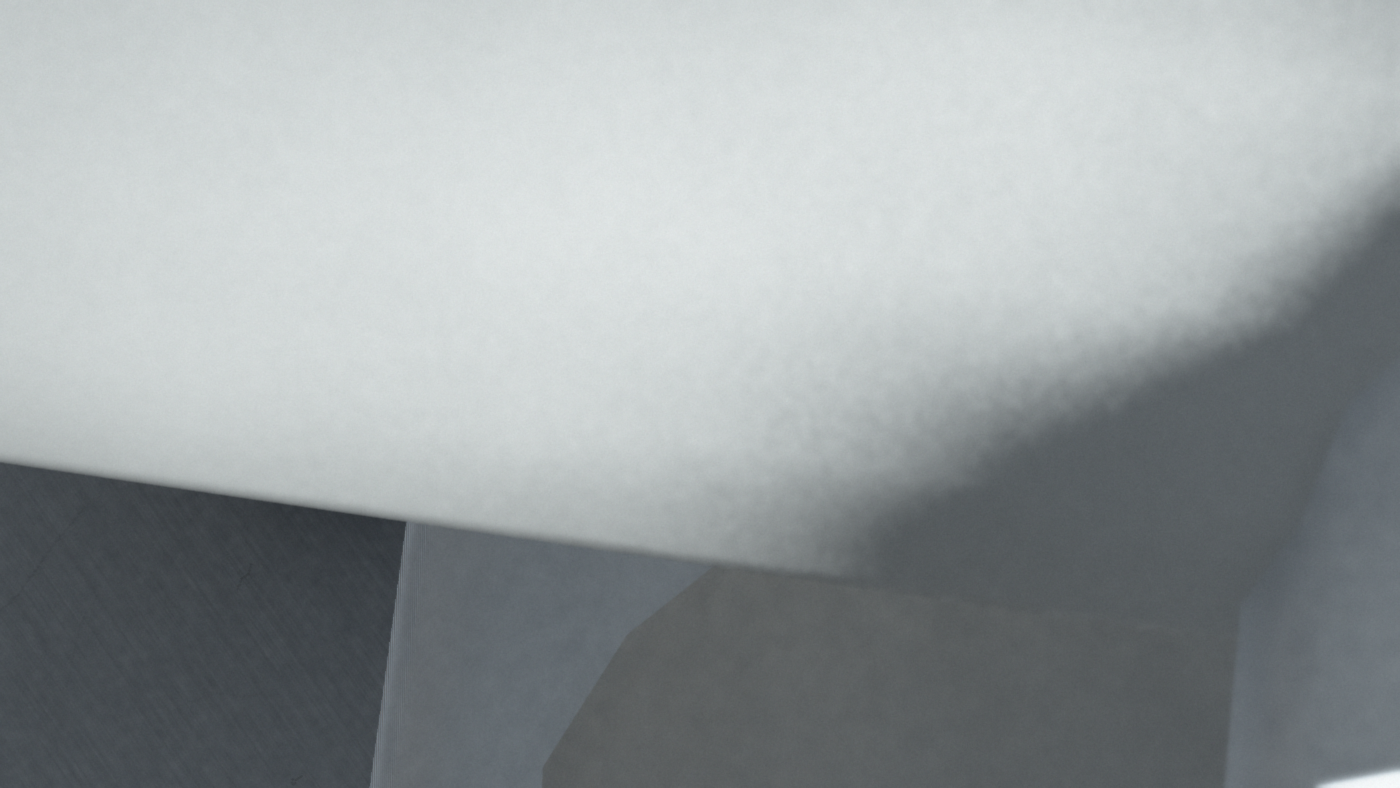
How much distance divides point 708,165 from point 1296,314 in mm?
40

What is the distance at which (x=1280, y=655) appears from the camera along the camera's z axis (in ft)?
1.22

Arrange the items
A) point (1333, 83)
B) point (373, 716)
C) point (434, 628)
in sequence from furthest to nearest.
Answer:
1. point (373, 716)
2. point (434, 628)
3. point (1333, 83)

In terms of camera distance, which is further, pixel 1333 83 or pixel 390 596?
pixel 390 596

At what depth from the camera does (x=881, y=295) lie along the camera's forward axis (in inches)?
14.57

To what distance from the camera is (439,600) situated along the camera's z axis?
2.038ft

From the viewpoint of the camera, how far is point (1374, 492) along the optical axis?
363mm

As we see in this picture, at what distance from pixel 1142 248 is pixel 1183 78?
0.01 meters

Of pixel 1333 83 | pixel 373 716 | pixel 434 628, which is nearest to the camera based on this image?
pixel 1333 83

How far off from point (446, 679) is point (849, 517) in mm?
235

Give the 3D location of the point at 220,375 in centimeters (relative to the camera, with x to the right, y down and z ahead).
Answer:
(-3.3, -0.1, 38.4)

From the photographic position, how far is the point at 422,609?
0.62m

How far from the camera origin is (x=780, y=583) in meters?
0.53

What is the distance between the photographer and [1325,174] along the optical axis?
1.193ft

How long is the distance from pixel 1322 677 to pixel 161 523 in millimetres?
434

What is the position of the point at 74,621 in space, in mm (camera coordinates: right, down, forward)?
(-87, 32, 776)

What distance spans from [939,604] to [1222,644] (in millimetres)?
53

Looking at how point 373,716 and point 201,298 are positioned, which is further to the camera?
point 373,716

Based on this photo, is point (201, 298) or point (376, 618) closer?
point (201, 298)

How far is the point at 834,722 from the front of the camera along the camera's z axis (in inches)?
19.91

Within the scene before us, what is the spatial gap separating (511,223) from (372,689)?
40.5cm

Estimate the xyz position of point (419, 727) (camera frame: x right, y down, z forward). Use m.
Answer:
(-0.031, 0.037, 0.617)

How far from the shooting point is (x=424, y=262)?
0.38m
